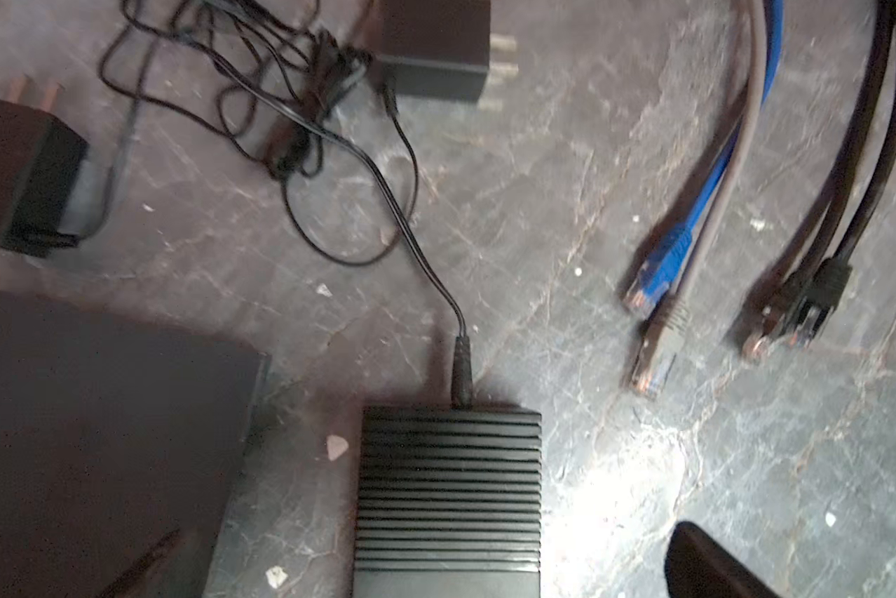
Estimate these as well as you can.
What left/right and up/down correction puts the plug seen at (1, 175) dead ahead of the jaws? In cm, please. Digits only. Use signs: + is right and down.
(-15.4, -4.3)
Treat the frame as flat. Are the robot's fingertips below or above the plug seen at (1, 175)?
below
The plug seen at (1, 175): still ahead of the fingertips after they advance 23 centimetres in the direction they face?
no
